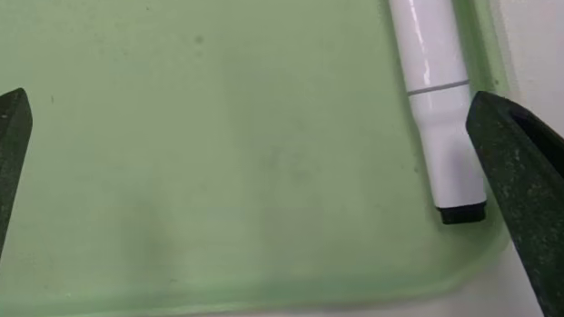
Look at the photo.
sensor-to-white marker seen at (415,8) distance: 164 mm.
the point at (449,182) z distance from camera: 168 mm.
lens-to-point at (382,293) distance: 187 mm.
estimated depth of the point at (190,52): 192 mm.
